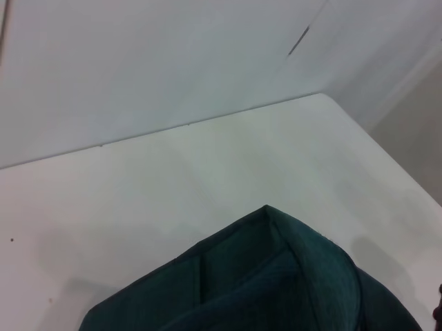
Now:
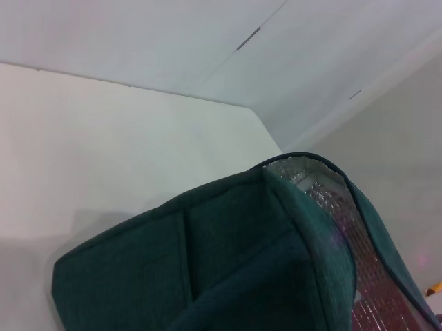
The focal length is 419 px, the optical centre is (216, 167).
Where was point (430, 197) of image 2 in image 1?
out of view
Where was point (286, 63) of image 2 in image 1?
[350, 41]
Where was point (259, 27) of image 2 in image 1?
[307, 27]
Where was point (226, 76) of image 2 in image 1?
[286, 77]
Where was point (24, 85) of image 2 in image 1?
[92, 167]
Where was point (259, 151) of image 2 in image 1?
[337, 141]
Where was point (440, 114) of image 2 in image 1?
out of view
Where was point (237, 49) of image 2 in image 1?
[289, 53]
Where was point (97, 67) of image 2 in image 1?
[153, 122]
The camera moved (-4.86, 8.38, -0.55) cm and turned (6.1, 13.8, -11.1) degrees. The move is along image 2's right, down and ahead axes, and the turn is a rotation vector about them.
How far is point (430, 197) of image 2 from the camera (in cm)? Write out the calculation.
Same point in image 1: out of view, so can't triangulate
Depth: about 135.7 cm
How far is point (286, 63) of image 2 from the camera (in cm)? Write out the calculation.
Same point in image 1: (350, 41)
Lens distortion: small
Without the rotation = (350, 41) rotated by (-6.1, -13.8, 11.1) degrees = (259, 110)
Disparity in y = 110 - 63 = 47 px
Pixels from centre = 110 - 167 = -57 px
Depth = (focal length * move down - pixels from centre * move ahead) / disparity = (419 * 8.38 - (-57) * (-0.55)) / 47 = (3511.22 - 31.35) / 47 = 3479.87 / 47 = 74.0 cm
